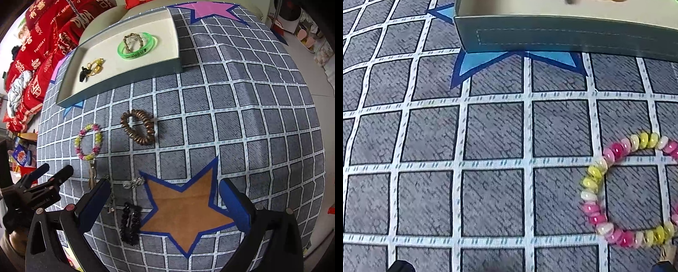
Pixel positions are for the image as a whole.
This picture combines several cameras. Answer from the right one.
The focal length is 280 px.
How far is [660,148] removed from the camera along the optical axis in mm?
153

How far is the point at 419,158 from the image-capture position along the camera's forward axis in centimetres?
16.2

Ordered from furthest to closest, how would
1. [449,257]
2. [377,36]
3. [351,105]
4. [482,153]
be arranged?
1. [377,36]
2. [351,105]
3. [482,153]
4. [449,257]

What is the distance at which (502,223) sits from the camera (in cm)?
14.4

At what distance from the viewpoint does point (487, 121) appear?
16.8 cm

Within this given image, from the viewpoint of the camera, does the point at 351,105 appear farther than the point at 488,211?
Yes

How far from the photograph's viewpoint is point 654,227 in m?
0.14

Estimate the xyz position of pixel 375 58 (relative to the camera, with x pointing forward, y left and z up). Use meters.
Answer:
(0.198, 0.105, 0.064)

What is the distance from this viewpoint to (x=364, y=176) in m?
0.16

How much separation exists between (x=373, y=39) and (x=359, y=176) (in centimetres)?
11.8

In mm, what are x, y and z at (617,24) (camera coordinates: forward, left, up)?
(153, -62, 70)

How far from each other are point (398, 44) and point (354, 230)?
13.9 cm

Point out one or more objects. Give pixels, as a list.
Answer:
- pink-and-yellow bead bracelet (639, 189)

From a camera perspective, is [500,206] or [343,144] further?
[343,144]

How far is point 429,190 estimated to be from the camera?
153 millimetres

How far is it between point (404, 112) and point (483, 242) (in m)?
0.10

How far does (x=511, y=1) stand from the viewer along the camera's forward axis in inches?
8.10

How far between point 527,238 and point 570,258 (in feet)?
0.08
